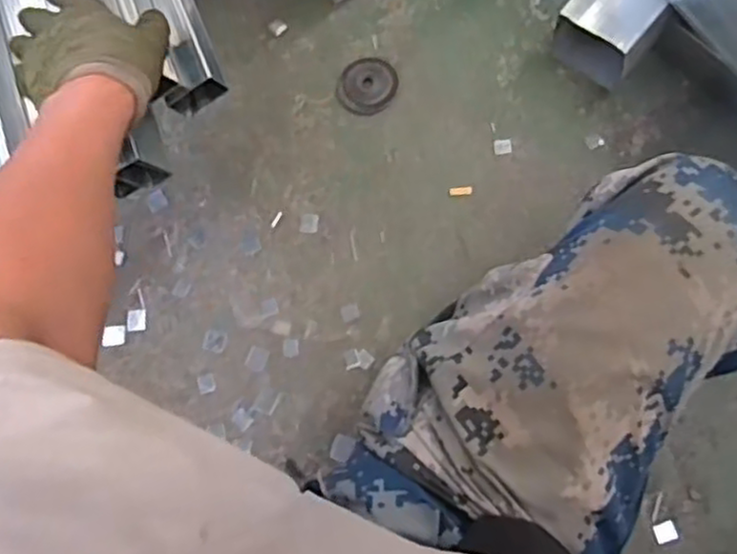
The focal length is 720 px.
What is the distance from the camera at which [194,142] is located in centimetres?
106.8

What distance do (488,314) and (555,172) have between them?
49.1 cm

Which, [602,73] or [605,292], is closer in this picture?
[605,292]

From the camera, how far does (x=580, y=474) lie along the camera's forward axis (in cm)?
48.0

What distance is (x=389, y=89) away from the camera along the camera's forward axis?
1.03 metres

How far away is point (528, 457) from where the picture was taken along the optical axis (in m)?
0.48

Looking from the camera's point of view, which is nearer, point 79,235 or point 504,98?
point 79,235

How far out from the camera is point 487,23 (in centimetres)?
103.7

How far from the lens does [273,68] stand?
3.564 feet

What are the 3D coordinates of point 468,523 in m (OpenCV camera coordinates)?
(0.070, 0.164, 0.492)

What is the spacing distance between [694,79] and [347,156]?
495mm

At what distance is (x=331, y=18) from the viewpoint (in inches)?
42.67

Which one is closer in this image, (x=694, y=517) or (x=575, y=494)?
(x=575, y=494)

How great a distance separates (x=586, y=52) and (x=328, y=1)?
431 mm

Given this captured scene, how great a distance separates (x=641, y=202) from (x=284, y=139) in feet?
2.21

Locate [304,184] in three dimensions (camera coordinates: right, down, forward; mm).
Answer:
(-88, -135, 1034)

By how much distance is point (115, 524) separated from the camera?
210 mm

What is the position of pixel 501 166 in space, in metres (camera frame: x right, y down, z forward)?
(0.191, -0.157, 0.986)

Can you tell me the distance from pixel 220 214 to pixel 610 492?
698 mm

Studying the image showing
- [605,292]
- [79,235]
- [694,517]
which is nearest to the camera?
[79,235]

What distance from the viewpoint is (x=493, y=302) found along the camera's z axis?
550mm

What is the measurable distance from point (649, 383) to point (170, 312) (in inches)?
27.93

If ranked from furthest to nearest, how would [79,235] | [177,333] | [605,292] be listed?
[177,333], [605,292], [79,235]
